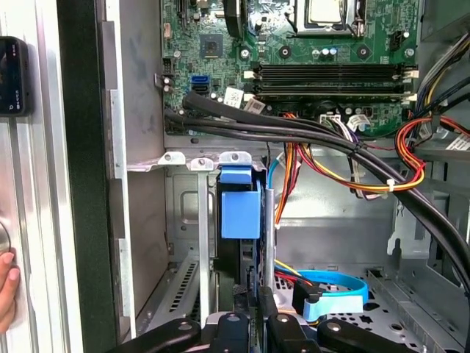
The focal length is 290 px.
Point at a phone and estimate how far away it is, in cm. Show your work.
Pixel: (15, 95)
Endpoints: (15, 37), (15, 116)
Apparent size = 116 - 37 = 79 px
Physical size: about 7.8 cm
Depth = focal length * physical size / apparent size = 290 * 7.8 / 79 = 28.6 cm
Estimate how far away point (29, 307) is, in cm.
34.4
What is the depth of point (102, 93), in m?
0.138
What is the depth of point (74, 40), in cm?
13.4
